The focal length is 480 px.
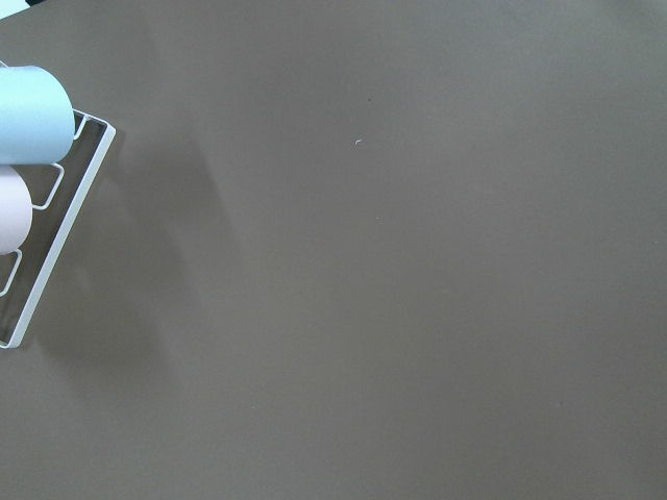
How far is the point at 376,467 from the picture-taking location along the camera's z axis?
0.410 metres

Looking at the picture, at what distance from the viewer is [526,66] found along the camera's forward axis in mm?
464

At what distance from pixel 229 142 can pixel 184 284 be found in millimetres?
141

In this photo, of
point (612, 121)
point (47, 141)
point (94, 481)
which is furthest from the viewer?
point (612, 121)

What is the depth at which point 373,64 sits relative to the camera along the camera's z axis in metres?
0.470

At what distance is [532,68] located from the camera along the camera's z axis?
464mm

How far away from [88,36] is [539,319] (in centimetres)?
51.3

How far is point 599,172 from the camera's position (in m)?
0.445

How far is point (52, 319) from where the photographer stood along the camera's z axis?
44.2 cm

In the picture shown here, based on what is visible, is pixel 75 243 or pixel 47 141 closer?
pixel 47 141

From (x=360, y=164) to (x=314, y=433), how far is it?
0.246 metres

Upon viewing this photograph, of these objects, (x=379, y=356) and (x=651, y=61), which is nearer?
(x=379, y=356)

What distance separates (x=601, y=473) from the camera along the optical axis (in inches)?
15.84

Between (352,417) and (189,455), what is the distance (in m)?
0.145

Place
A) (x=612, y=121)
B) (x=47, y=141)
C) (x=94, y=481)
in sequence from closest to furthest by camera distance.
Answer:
(x=47, y=141)
(x=94, y=481)
(x=612, y=121)

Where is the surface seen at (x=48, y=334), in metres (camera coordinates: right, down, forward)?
(-0.259, 0.075, 0.440)

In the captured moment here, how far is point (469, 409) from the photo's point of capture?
1.361 feet

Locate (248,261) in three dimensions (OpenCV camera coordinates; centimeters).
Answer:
(-7.8, 0.8, 44.4)

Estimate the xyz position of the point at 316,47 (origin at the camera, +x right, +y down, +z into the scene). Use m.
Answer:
(-0.017, -0.202, 0.476)

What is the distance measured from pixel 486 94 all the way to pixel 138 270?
36.6cm

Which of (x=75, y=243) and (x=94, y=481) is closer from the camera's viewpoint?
(x=94, y=481)

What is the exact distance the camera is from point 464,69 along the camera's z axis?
46.6 cm

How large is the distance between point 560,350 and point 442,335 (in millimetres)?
102
